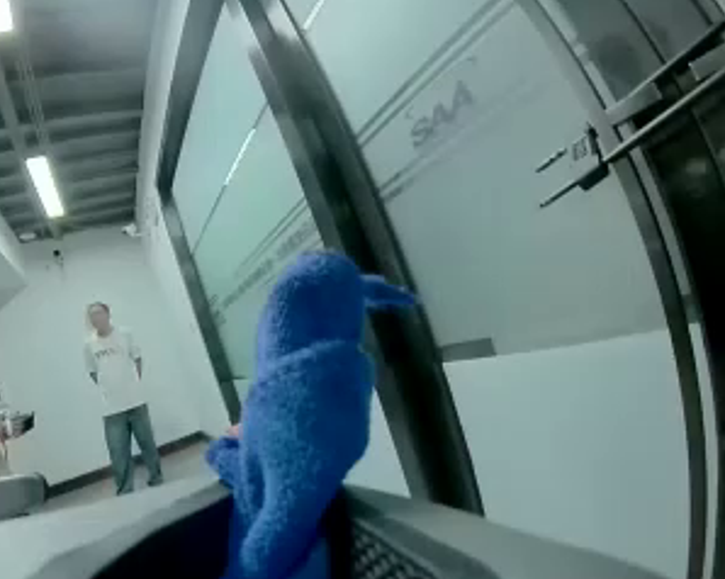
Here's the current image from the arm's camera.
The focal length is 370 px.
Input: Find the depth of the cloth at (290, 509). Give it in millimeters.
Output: 79
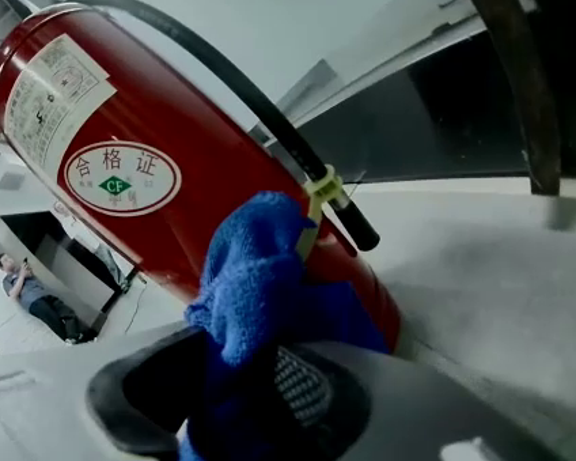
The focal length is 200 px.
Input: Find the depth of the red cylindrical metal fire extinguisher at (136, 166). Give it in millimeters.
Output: 76
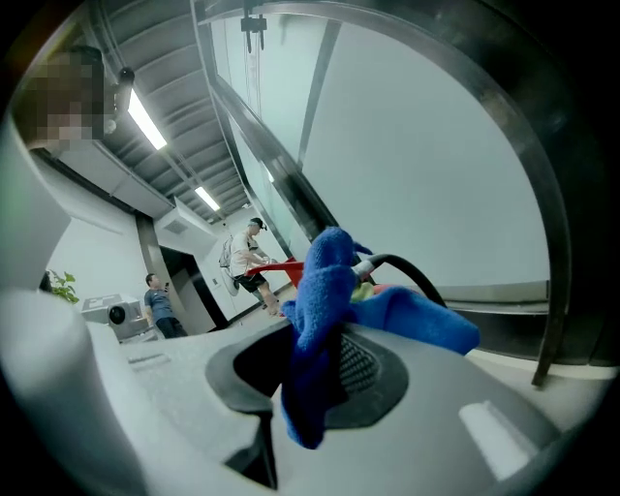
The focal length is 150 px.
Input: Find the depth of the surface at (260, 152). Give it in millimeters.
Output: 776
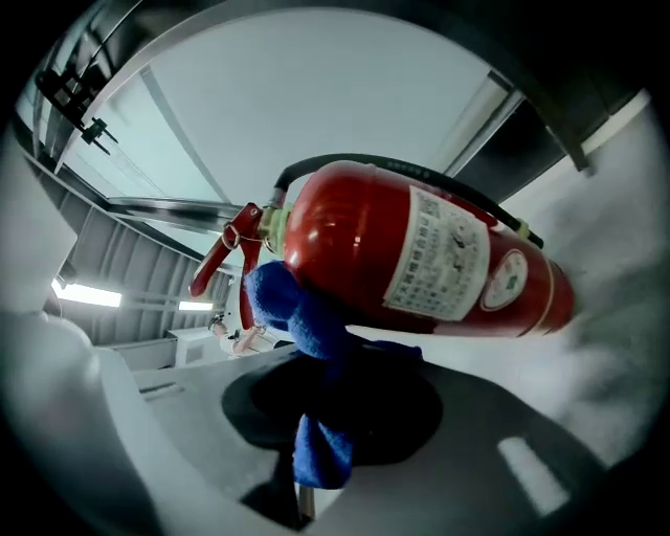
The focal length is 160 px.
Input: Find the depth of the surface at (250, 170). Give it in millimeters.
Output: 387
